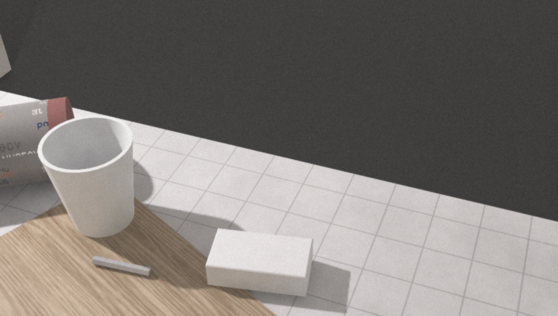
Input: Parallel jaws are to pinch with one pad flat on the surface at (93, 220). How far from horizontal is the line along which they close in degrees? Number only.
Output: 8
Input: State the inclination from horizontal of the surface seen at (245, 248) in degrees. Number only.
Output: 0
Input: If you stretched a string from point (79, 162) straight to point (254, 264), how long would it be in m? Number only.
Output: 0.175
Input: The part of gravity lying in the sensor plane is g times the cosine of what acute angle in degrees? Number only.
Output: 39
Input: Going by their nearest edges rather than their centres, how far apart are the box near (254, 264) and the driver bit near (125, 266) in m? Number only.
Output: 0.045
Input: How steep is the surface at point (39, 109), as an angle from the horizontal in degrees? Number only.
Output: 5
